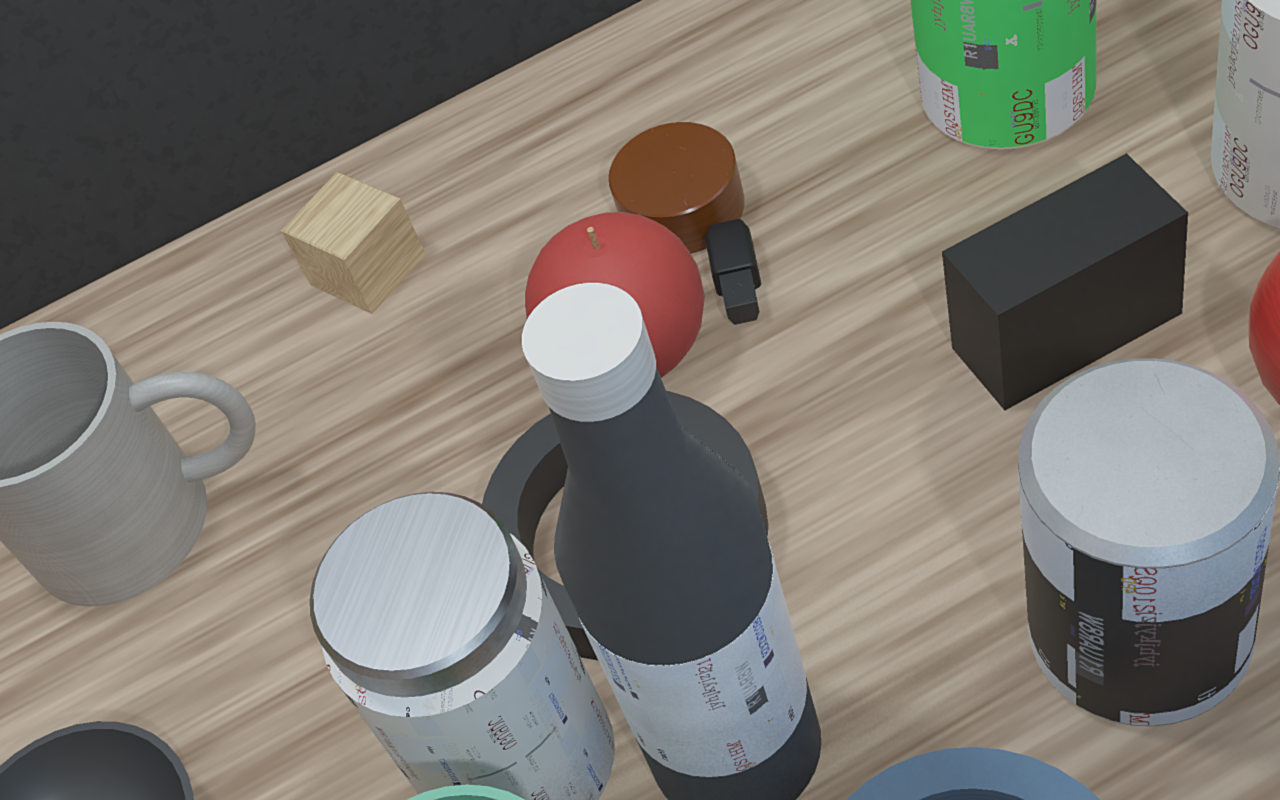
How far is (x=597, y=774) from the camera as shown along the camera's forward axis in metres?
0.596

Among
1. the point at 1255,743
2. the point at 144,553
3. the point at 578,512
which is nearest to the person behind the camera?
the point at 578,512

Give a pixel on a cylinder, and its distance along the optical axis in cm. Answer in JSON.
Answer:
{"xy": [679, 180], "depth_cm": 73.9}

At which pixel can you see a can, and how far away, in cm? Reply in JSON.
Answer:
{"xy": [1146, 537], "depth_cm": 50.2}

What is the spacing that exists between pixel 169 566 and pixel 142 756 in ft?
0.299

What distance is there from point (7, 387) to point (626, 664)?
31.7cm

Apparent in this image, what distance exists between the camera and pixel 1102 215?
25.24 inches

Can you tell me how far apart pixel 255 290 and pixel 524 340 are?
386 mm

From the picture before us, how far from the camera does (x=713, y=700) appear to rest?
20.56 inches

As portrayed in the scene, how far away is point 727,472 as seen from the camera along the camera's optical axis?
19.32 inches

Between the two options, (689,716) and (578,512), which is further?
(689,716)

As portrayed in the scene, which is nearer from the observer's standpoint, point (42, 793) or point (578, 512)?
point (578, 512)

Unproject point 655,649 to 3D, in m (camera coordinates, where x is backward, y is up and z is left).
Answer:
(-0.496, -0.070, -0.004)

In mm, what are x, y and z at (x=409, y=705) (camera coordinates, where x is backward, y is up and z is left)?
(-518, -89, 67)

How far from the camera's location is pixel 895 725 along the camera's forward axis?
0.603m

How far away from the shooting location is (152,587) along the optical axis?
0.703 metres

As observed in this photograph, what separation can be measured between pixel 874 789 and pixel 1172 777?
9.7 cm

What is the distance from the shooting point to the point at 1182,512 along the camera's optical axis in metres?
0.504

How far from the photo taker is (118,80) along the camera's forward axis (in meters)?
1.017
